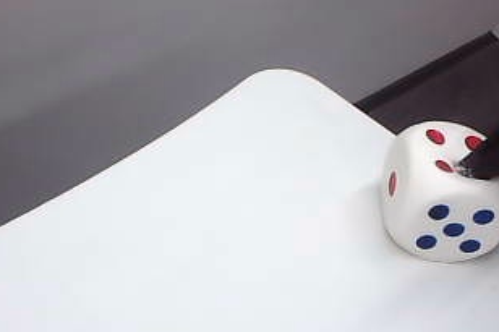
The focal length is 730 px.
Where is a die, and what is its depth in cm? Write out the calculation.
Position in the image: (444, 214)
Edge pixels: (445, 122), (445, 261)
Size in the image = 261 - 122 = 139 px
True size ≈ 11.1 cm
Distance = focal length × true size / size in the image = 730 × 11.1 / 139 = 58.3 cm
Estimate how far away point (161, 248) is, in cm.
55.6
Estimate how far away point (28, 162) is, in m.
1.050
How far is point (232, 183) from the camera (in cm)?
62.1
